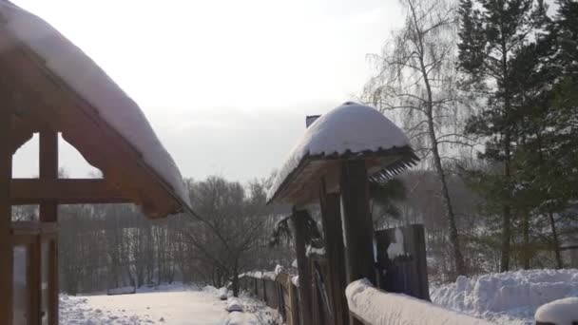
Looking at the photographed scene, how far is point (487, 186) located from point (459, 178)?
6.61 ft

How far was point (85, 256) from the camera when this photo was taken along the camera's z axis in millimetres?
51781

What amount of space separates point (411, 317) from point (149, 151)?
4.34ft

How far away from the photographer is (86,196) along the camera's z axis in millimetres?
3070

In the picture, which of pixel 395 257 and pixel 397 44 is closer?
pixel 395 257

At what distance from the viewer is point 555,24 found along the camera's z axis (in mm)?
19828

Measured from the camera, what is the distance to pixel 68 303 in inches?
650

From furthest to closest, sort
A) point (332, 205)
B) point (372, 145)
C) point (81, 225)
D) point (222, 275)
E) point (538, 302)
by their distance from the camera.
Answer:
1. point (81, 225)
2. point (222, 275)
3. point (538, 302)
4. point (332, 205)
5. point (372, 145)

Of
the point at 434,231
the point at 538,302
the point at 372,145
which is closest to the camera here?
the point at 372,145

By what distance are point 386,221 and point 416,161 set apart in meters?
23.3

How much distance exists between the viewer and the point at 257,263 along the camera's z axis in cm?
3506

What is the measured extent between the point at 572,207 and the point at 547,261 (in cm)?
254

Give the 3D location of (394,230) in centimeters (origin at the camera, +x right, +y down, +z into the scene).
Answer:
(72, 47, 395)

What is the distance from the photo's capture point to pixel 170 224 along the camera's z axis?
40375mm

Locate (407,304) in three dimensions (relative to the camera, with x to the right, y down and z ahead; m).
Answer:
(0.52, 0.63, 2.55)

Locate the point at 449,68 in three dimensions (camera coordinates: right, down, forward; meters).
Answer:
(5.35, -3.13, 19.27)

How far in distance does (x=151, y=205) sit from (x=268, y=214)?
27.3 meters

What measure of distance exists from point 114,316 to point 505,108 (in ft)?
46.9

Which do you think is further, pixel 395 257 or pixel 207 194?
pixel 207 194

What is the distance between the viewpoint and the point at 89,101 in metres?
2.38

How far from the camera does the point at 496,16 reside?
20078 millimetres

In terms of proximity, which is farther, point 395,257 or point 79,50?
point 395,257

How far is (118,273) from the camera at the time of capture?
187 feet
